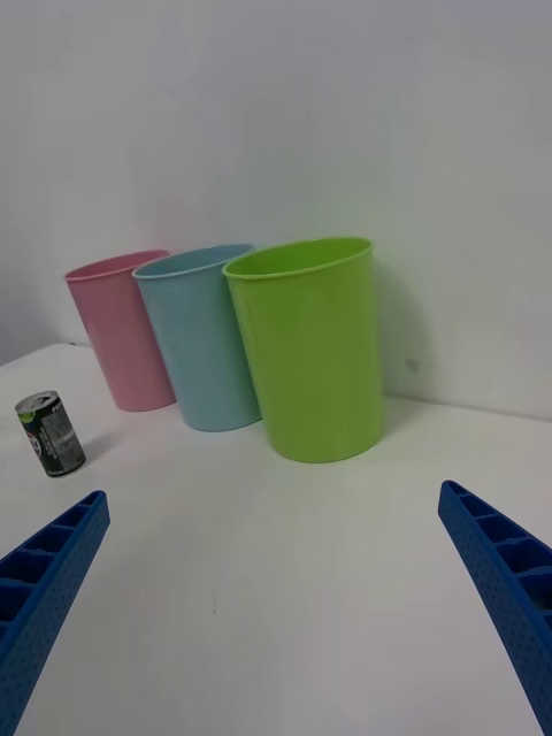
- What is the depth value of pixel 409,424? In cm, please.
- Approximately 56 cm.
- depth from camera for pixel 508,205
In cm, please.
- 44 cm or so.
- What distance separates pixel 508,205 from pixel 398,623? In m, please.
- My estimate is 0.39 m.
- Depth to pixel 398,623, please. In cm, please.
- Approximately 33 cm.
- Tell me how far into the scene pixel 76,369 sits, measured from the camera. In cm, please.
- Depth: 95 cm.
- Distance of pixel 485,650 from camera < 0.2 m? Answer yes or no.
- no
